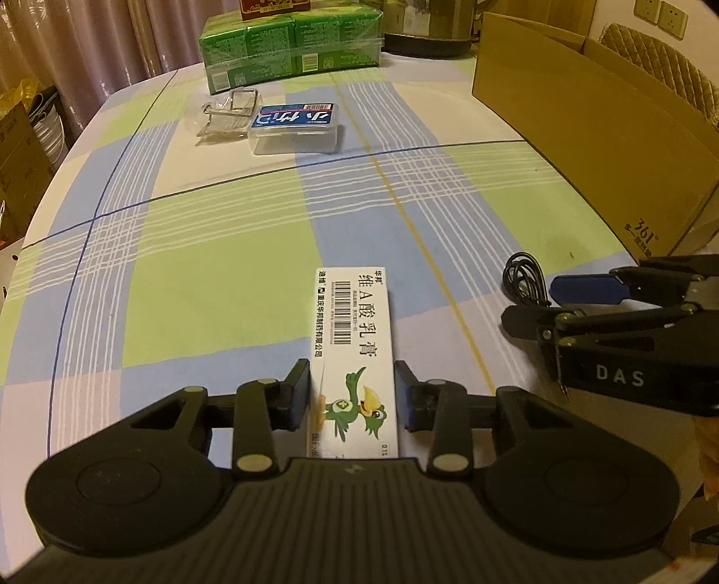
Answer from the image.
### What's the spatial distance between the ointment carton near 355,342 and the worktop near 216,251?
Roughly 5.3 inches.

### What is the depth value of the blue label near 295,116?
Roughly 11.0 inches.

### How far from the blue label near 295,116 is the surface at 355,96?
Roughly 5.2 inches.

### Which one's nearer, the ointment carton near 355,342 or the open cardboard box near 597,130?
The ointment carton.

### Depth of the worktop near 216,251 from the viewer?
Roughly 9.0 inches.

### At what distance from the camera does the surface at 355,96 appear?
Roughly 14.6 inches.

### Need to know if the surface at 304,50 is further from the camera than the surface at 607,365.
Yes.

